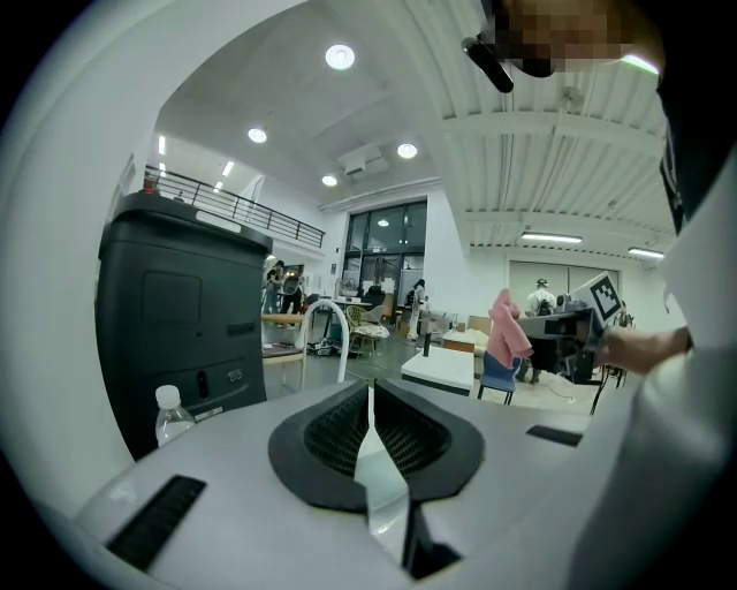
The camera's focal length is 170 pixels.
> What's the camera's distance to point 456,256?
about 4.90 metres
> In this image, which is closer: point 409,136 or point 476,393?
point 476,393
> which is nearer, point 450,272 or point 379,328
point 379,328
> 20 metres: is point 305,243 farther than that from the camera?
no
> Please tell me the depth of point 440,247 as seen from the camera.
about 5.16 metres
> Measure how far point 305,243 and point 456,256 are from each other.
about 6.03 metres
